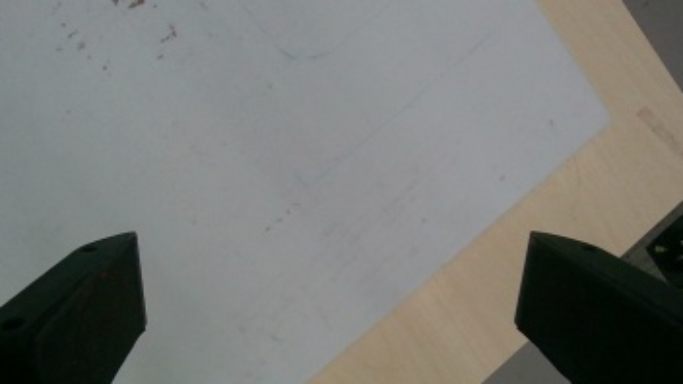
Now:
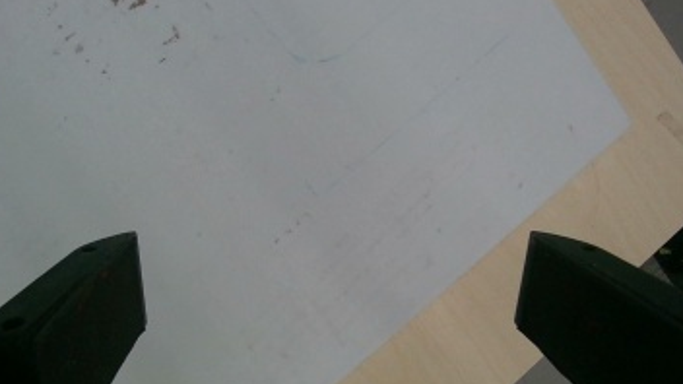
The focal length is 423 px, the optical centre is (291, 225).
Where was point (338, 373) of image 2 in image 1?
[326, 356]
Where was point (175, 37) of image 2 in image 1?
[172, 35]
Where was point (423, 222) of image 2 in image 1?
[409, 212]
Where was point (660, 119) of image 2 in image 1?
[640, 115]
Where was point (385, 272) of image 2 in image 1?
[371, 260]
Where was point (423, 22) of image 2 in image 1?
[410, 21]
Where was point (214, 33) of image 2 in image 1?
[209, 32]
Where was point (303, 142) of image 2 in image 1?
[294, 135]
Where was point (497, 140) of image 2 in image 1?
[480, 134]
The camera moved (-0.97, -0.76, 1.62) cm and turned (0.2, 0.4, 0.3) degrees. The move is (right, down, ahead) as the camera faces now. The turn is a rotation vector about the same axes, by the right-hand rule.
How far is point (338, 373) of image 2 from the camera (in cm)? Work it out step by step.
Match in image 1: (326, 356)
Lens distortion: small
Without the rotation = (326, 356) rotated by (-0.2, -0.4, -0.3) degrees = (324, 357)
Parallax in y = 357 − 373 = -16 px
Pixels from centre = 357 − 225 = 132 px
Depth = (focal length × move down − pixels from centre × move ahead) / parallax = (423 × (-0.76) − 132 × 1.62) / (-16) = (-321.48 − 213.84) / (-16) = -535.32 / (-16) = 33.5 cm
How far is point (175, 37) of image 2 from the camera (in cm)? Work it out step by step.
Match in image 1: (172, 35)
Lens distortion: small
Without the rotation = (172, 35) rotated by (-0.2, -0.4, -0.3) degrees = (168, 37)
Parallax in x = 168 − 175 = -7 px, too small to triangulate
Depth by eye ≈ 30.2 cm
